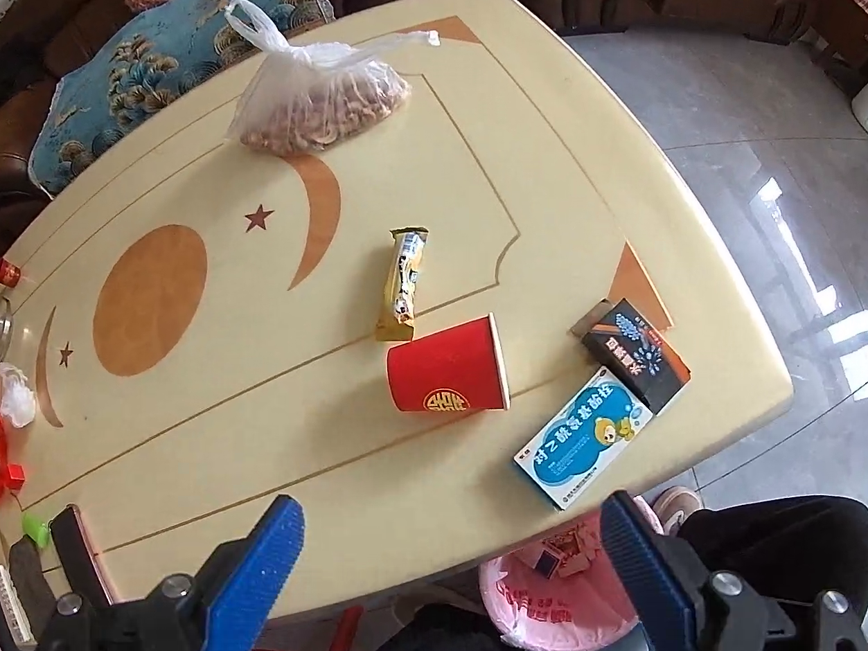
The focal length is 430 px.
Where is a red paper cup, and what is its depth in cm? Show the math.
Pixel: (449, 375)
Opposite edges: (387, 381), (502, 360)
Apparent span = sqrt((502 - 387)**2 + (381 - 360)**2) = 117 px
Physical span ~ 8.8 cm
Distance = focal length * physical span / apparent span = 430 * 8.8 / 117 = 32.3 cm
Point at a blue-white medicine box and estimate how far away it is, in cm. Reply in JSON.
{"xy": [582, 438], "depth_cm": 33.1}
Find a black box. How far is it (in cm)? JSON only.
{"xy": [637, 352], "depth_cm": 33.5}
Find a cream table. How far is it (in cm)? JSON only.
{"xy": [192, 441], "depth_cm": 37.7}
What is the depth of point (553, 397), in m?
0.363
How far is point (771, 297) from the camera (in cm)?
82.9
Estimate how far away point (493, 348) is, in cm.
30.1
